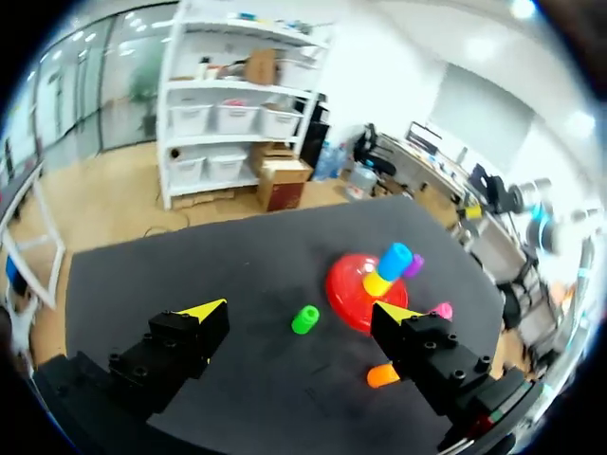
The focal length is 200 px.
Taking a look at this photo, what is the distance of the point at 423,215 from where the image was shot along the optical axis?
2.441ft

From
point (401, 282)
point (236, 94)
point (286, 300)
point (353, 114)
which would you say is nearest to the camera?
point (286, 300)

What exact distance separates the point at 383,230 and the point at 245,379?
50.3 cm

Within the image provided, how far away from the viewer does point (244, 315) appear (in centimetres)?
26.7

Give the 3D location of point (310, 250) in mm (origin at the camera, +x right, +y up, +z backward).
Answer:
(3, -40, -410)

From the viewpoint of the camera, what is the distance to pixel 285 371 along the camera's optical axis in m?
0.22

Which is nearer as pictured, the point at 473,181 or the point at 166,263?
the point at 166,263

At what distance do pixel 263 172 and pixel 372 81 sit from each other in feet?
5.56

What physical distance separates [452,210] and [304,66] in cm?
136.0

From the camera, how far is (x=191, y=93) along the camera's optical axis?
3.318 ft

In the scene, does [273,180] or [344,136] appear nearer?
[273,180]

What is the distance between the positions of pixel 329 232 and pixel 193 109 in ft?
3.58

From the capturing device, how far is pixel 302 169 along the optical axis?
1.51 m

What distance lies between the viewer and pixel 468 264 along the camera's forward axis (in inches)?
22.39

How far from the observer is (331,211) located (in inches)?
21.29

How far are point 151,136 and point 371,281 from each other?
276.9 cm

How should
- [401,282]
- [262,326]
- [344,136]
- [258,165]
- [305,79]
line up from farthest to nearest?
[344,136], [258,165], [305,79], [401,282], [262,326]

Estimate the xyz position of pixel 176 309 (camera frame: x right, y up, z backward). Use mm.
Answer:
(-195, -116, -232)

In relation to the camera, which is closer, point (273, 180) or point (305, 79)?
point (305, 79)

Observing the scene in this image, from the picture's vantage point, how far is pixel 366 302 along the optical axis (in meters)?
0.32

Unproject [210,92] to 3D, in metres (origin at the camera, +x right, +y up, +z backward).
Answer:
(-0.731, 1.027, -1.079)

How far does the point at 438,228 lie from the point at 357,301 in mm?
614

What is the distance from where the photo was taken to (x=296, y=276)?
1.152 ft
